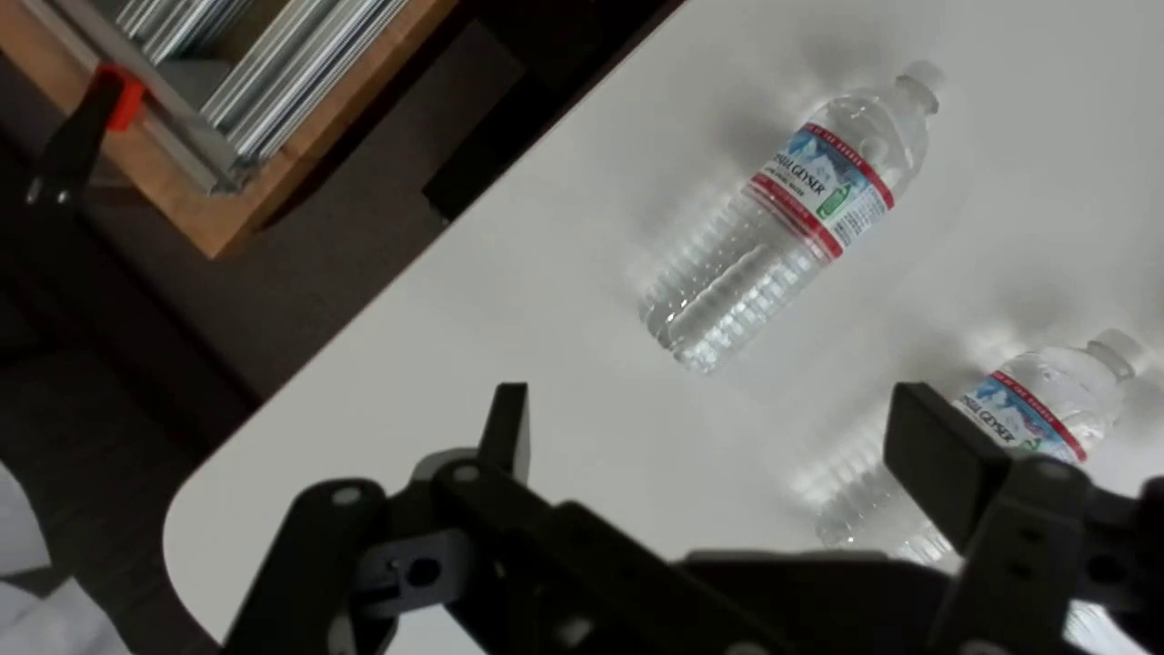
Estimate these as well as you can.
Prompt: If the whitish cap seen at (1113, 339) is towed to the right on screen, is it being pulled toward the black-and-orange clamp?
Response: No.

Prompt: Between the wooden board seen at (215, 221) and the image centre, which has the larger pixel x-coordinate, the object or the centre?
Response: The centre.

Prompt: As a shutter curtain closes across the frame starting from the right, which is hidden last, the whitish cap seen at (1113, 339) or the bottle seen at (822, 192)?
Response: The bottle.

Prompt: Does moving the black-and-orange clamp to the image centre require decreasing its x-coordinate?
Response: No.

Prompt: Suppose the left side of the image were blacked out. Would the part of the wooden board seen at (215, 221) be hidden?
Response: Yes.

